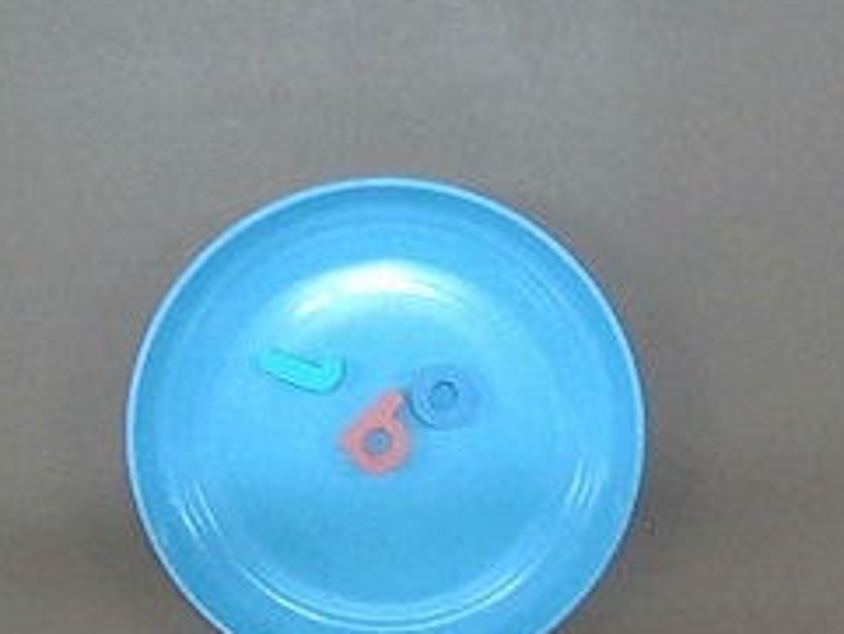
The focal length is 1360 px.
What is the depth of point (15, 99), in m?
0.52
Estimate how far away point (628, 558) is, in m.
0.55
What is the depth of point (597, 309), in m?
0.51
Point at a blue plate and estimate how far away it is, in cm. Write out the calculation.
Pixel: (383, 390)
Endpoints: (127, 434), (642, 434)
Span in pixels = 642 - 127 = 515 px
Actual span ≈ 19.7 cm
Distance = focal length · actual span / span in pixels = 1360 · 19.7 / 515 = 52.0 cm
